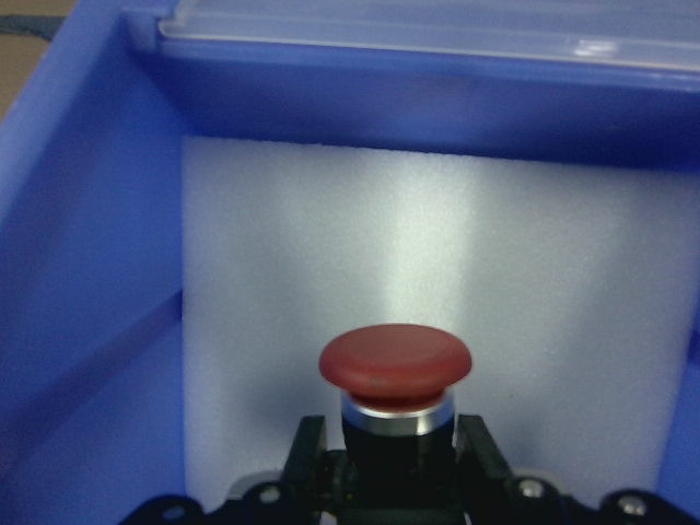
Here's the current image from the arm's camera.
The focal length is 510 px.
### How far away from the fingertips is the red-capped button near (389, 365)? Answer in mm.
~41 mm

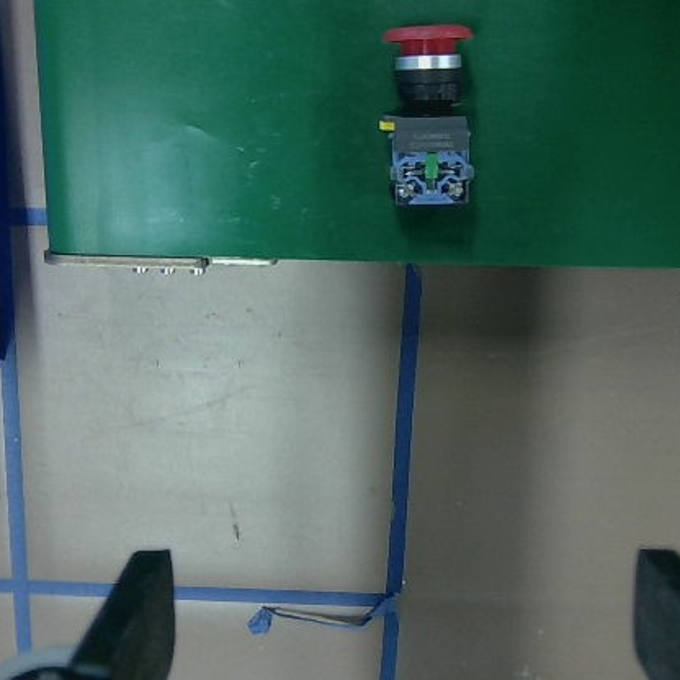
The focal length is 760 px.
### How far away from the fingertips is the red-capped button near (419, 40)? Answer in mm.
~251 mm

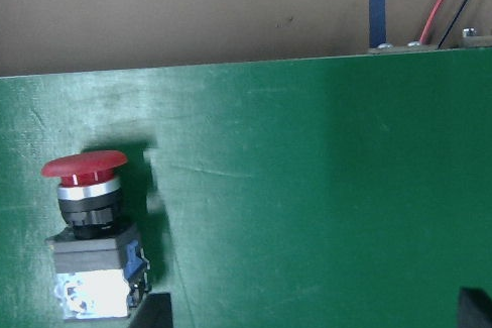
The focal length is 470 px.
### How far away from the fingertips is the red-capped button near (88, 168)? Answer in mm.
~130 mm

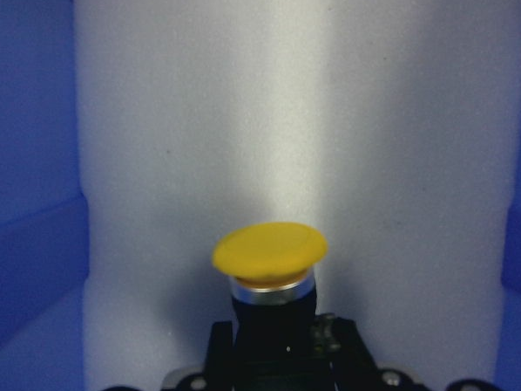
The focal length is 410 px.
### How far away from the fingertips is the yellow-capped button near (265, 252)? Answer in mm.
~44 mm

